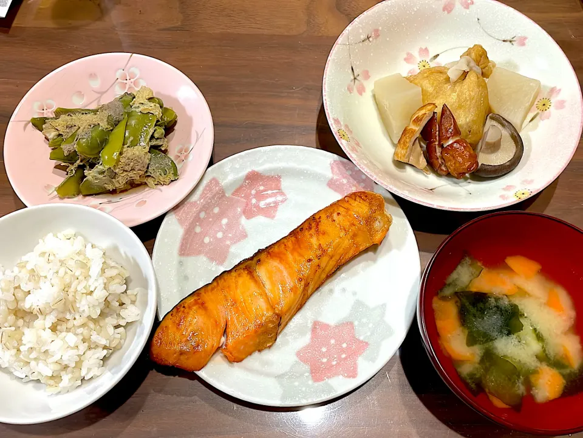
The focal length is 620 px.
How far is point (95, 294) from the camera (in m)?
0.357
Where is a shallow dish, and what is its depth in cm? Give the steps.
Pixel: (331, 312)
Edge pixels: (209, 168), (371, 376)
Span in pixels = √((371 - 209)² + (376 - 168)²) = 264 px
Real span ≈ 17.4 cm
Depth = focal length · real span / span in pixels = 620 · 17.4 / 264 = 40.9 cm
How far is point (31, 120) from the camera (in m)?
0.421
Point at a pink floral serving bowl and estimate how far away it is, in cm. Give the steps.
Pixel: (95, 93)
Edge pixels: (4, 140), (212, 122)
Span in pixels = √((212 - 4)² + (140 - 122)²) = 209 px
Real span ≈ 14.3 cm
Depth = focal length · real span / span in pixels = 620 · 14.3 / 209 = 42.4 cm
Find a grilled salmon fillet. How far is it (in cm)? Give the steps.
Pixel: (268, 286)
Edge pixels: (159, 363), (383, 204)
Span in pixels = √((383 - 159)² + (363 - 204)²) = 275 px
Real span ≈ 16.9 cm
Depth = focal length · real span / span in pixels = 620 · 16.9 / 275 = 38.1 cm
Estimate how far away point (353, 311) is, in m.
0.408
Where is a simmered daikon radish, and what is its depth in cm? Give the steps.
Pixel: (396, 103)
Edge pixels: (396, 73), (396, 143)
Span in pixels = 143 - 73 = 70 px
Real span ≈ 4.9 cm
Depth = focal length · real span / span in pixels = 620 · 4.9 / 70 = 43.4 cm
